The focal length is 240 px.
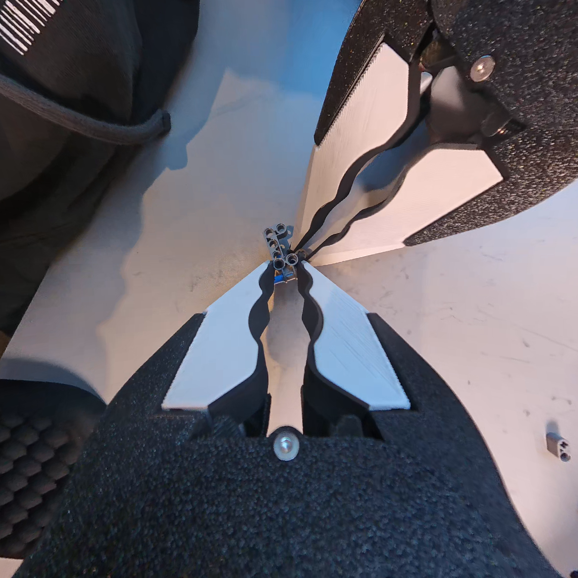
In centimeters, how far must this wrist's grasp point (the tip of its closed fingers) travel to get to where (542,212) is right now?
17.1

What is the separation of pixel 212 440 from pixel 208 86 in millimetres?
218

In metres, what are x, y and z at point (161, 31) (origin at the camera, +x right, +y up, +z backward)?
(-0.080, 0.161, -0.151)

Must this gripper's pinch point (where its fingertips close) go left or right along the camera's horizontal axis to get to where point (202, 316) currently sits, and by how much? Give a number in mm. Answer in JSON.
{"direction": "left", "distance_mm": 33}

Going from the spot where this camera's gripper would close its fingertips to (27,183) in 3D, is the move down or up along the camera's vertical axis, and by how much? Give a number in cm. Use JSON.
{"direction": "up", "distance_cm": 4.2}

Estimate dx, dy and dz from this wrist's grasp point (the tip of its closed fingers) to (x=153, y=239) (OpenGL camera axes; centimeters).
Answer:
(-10.1, 2.3, -2.7)

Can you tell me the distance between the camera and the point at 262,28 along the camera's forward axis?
16.8cm

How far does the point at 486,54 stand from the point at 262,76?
147mm

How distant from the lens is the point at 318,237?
0.558 ft

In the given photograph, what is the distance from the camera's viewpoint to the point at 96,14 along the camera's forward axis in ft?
0.34

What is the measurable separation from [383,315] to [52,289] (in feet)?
0.82

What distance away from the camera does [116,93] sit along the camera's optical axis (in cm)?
12.6

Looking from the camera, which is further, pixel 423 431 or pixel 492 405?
pixel 492 405

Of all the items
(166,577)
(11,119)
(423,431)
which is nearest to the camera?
(166,577)

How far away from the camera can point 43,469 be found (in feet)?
0.56

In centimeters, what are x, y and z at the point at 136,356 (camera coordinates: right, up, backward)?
(-11.6, -5.1, -18.5)

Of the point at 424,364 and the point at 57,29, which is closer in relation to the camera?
the point at 424,364

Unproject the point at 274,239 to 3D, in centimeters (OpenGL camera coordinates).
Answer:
(-1.0, 3.2, -15.5)

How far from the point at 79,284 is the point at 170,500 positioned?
0.20m

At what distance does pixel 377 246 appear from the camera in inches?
4.76

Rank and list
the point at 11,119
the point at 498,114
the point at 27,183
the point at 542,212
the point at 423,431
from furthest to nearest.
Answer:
the point at 542,212, the point at 27,183, the point at 11,119, the point at 498,114, the point at 423,431

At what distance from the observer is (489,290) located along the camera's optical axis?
0.539 feet

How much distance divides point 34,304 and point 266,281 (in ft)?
0.65

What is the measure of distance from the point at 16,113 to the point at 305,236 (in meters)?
0.14

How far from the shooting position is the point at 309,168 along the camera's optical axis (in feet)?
0.40

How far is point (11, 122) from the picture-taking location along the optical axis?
10.4 cm
